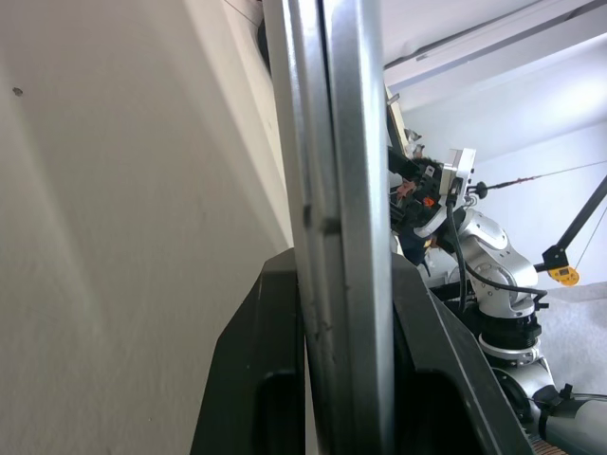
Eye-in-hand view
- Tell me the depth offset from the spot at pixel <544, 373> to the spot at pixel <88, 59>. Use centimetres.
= -27.3
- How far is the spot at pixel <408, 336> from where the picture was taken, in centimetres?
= 6.3
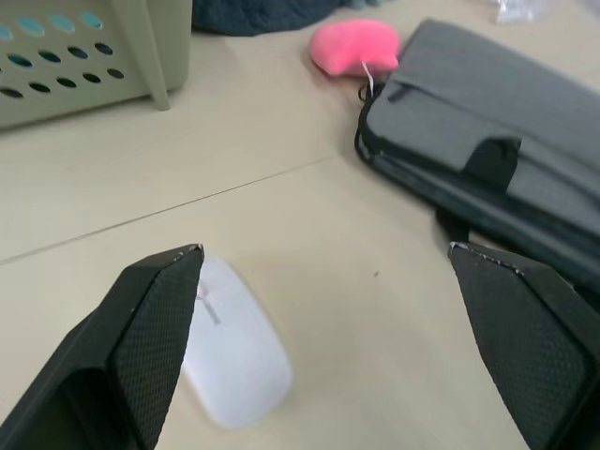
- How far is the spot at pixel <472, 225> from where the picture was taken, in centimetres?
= 31.9
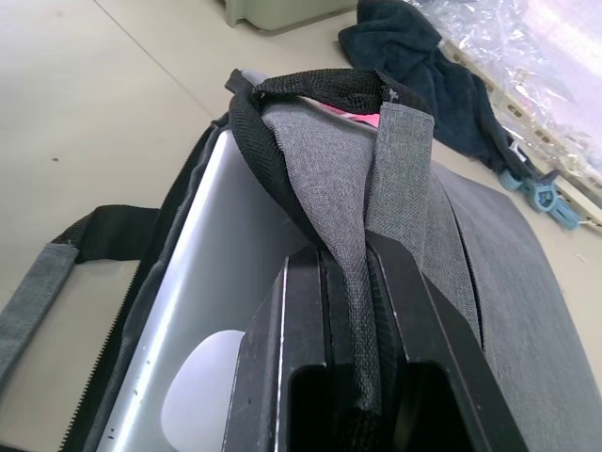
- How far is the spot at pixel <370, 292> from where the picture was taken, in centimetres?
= 7.1
